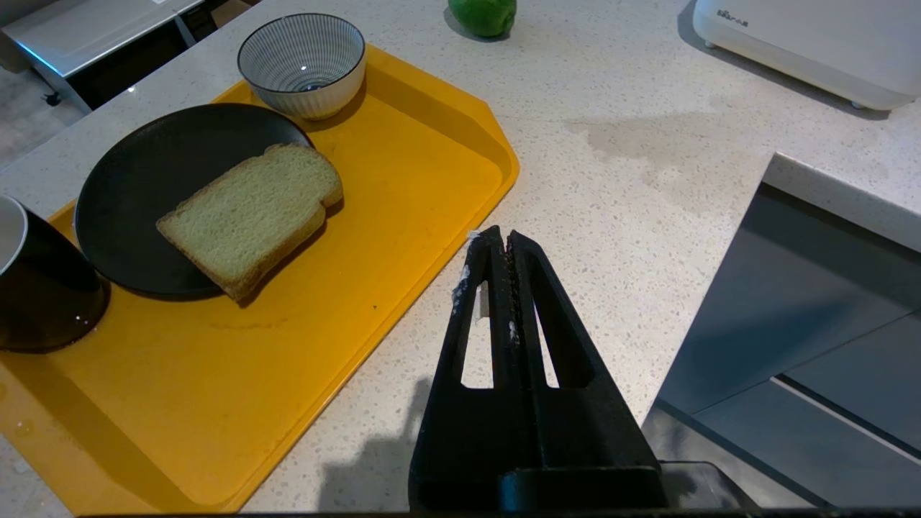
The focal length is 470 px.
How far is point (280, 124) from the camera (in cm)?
43.9
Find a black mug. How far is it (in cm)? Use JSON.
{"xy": [52, 286], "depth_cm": 31.7}
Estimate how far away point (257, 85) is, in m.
0.409
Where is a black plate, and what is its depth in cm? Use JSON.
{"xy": [180, 152], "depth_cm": 43.4}
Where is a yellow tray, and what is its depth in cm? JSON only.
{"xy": [155, 416], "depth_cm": 33.0}
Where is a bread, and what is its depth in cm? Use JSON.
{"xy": [254, 213], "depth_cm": 37.2}
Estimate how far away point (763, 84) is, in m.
0.511
